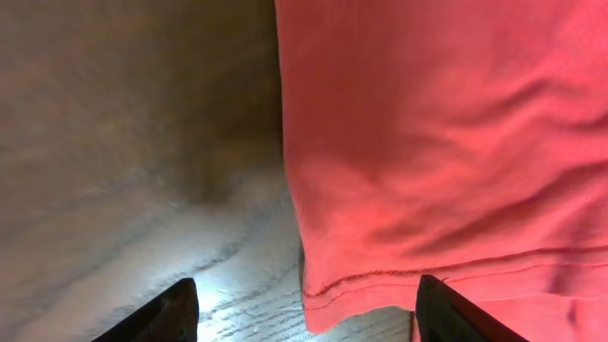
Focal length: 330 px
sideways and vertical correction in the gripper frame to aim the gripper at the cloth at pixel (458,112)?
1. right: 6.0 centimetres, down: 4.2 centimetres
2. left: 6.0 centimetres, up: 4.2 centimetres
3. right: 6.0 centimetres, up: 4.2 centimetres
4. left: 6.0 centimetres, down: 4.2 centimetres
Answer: 3.
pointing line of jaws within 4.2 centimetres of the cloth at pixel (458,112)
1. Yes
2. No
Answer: 2.
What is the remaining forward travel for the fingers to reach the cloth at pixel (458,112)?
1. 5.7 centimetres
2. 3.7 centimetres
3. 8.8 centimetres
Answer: 1.
